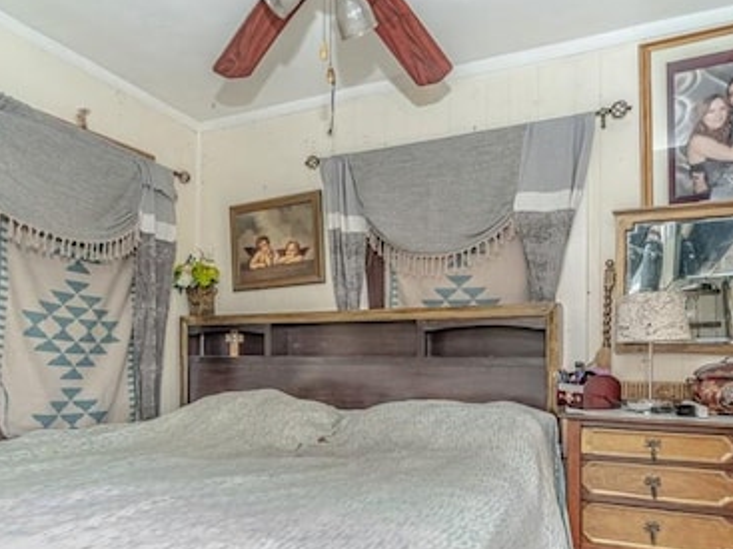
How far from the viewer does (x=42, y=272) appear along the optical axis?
238cm

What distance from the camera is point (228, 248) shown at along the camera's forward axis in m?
3.33

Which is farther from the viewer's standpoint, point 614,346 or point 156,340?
point 156,340

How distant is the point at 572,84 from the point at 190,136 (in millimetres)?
2264

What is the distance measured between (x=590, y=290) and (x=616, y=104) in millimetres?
873

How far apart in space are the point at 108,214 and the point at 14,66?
731 millimetres

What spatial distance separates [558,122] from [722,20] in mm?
786

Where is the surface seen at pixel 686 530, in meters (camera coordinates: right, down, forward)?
(1.13, 0.91, 1.78)

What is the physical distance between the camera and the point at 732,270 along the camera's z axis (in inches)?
87.4

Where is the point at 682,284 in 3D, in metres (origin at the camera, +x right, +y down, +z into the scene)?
(1.37, 0.05, 2.28)

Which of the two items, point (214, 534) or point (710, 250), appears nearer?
point (214, 534)

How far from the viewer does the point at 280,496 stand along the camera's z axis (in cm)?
129

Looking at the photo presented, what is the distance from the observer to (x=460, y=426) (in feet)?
6.40

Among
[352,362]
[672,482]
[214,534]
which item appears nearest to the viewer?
[214,534]

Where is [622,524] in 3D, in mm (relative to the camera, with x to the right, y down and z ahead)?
(947, 931, 1866)

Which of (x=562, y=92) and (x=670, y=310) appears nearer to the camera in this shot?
(x=670, y=310)

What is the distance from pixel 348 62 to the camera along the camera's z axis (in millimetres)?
2782

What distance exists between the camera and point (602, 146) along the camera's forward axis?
2558 mm

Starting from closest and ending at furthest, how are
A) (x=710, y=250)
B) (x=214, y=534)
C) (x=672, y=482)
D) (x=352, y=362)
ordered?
(x=214, y=534) → (x=672, y=482) → (x=710, y=250) → (x=352, y=362)

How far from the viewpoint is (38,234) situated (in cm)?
232

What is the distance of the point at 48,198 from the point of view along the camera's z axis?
235 centimetres

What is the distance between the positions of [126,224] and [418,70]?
1.65m

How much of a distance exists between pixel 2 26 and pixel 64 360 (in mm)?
1507
